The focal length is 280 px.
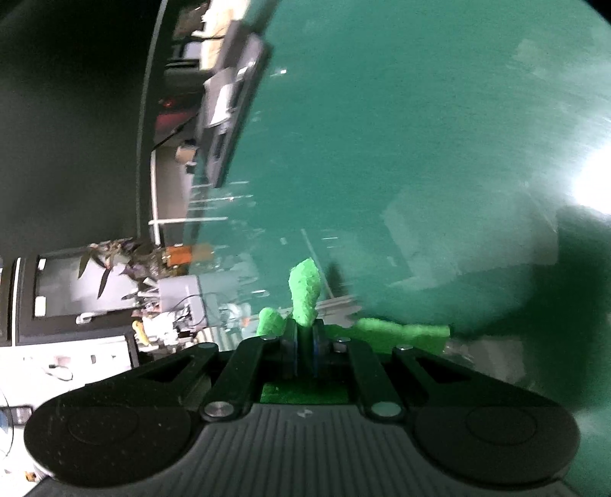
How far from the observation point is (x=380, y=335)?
0.402ft

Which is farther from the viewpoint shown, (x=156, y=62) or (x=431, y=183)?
(x=156, y=62)

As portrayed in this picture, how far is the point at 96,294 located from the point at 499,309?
1440 millimetres

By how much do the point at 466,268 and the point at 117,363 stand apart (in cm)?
107.0

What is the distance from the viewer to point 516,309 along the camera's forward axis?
9.3 cm

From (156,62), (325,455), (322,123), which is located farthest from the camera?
(156,62)

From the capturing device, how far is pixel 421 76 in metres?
0.115

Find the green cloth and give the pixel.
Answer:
[304, 291]

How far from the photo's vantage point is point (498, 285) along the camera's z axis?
10.0 centimetres

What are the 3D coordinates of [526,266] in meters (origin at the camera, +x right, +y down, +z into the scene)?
(0.090, 0.002, 0.089)

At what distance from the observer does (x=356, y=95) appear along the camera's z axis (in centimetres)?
15.6

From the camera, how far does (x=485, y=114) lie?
9.3cm

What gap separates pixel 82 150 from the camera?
0.874 ft

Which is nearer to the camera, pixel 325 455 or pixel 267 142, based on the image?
pixel 325 455

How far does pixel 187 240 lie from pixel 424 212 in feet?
2.044

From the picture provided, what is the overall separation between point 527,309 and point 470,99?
0.310 ft

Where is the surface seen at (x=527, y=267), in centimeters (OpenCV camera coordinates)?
(9.0, 0.3, 8.8)

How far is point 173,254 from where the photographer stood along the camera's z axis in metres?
0.616
